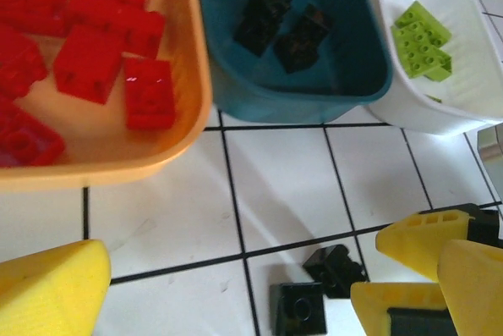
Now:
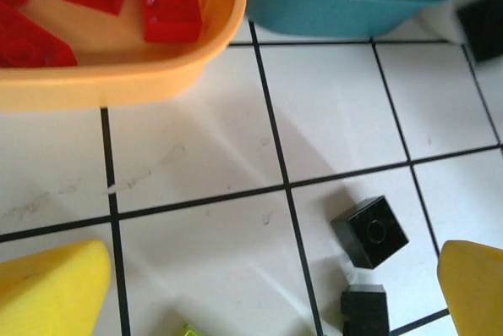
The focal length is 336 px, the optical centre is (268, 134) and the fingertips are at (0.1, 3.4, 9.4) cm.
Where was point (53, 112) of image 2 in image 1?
[39, 192]
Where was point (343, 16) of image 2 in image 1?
[295, 110]
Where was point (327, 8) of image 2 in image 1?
[281, 106]
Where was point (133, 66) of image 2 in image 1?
[113, 163]
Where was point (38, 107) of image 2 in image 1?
[27, 189]
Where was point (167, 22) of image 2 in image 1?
[146, 114]
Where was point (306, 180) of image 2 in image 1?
[261, 250]
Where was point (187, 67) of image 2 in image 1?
[158, 163]
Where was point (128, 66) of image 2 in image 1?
[112, 163]
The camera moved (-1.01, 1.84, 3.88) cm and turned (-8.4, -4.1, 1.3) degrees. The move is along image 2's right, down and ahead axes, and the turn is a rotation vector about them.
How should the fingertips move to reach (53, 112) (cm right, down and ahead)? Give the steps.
In image 1: (39, 192)
Lens distortion: small
Corrected for the turn = (39, 192) rotated by (8.4, 4.1, -1.3) degrees = (76, 145)
Disparity in y = 145 - 112 = 33 px
Pixels from centre = 145 - 134 = 11 px
Depth = (focal length × move down - pixels from centre × move ahead) / disparity = (336 × 1.84 - 11 × 3.88) / 33 = (618.24 - 42.68) / 33 = 575.56 / 33 = 17.4 cm
Right of the camera ≈ -11.3 cm
Down from the camera ≈ -1.1 cm
Offset = (right, down, depth) - fingertips = (-11.3, -1.1, 17.4) - (0.1, 3.4, 9.4) = (-11.4, -4.5, 8.0) cm
If I closed now, would that point be between the fingertips? no
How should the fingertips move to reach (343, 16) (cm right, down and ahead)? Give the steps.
In image 1: (295, 110)
Lens distortion: small
Corrected for the turn = (295, 110) rotated by (8.4, 4.1, -1.3) degrees = (319, 58)
Disparity in y = 58 - 16 = 42 px
Pixels from centre = 58 - 134 = -76 px
Depth = (focal length × move down - pixels from centre × move ahead) / disparity = (336 × 1.84 - (-76) × 3.88) / 42 = (618.24 - (-294.88)) / 42 = 913.12 / 42 = 21.7 cm
Right of the camera = (x - centre x) × depth / focal length = (343 - 268) × 21.7 / 336 = 4.8 cm
Down from the camera = (y - centre y) × depth / focal length = (16 - 134) × 21.7 / 336 = -7.6 cm
Offset = (right, down, depth) - fingertips = (4.8, -7.6, 21.7) - (0.1, 3.4, 9.4) = (4.7, -11.0, 12.3) cm
If I closed now, would that point be between the fingertips? no
